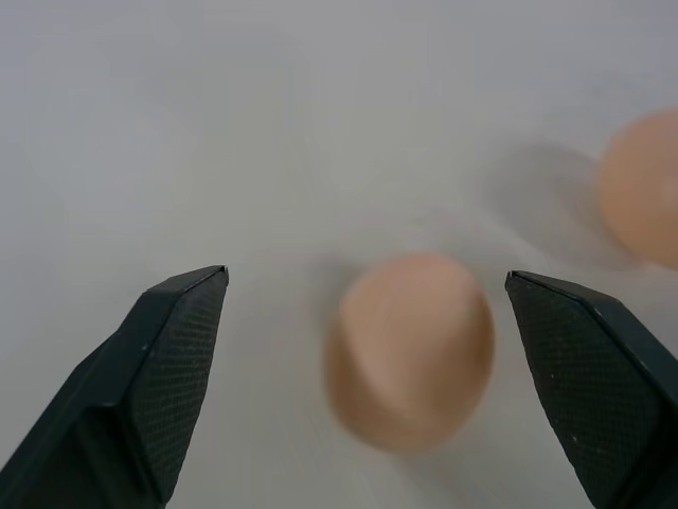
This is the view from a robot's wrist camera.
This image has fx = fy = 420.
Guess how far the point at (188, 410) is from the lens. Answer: 3.0 in.
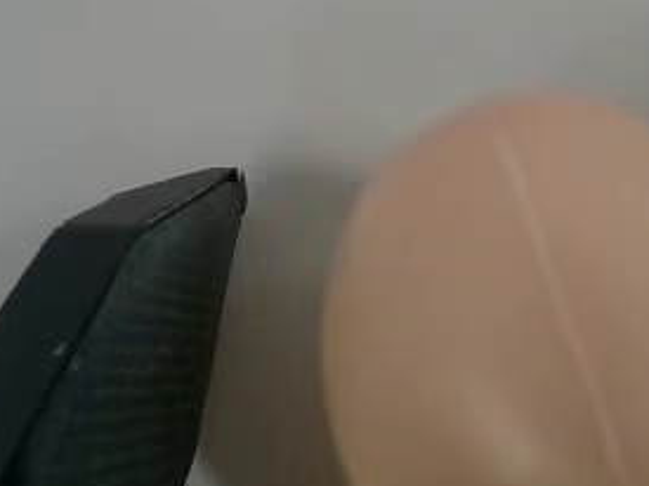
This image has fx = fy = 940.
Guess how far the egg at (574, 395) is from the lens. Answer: 2.9 in.
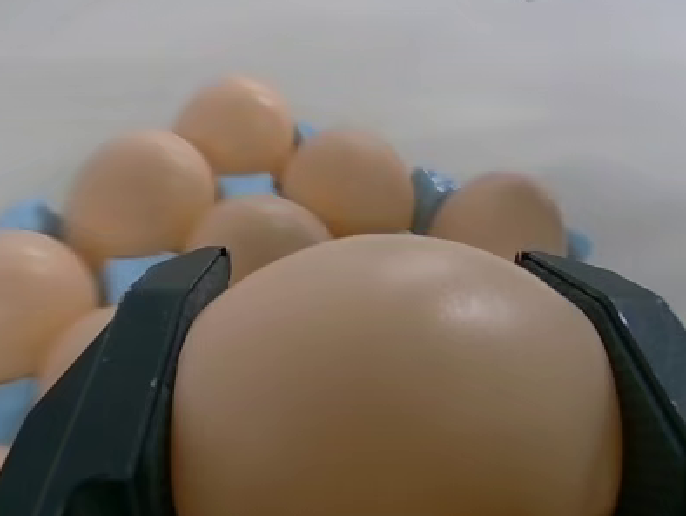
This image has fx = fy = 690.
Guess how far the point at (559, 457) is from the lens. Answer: 2.6 in.
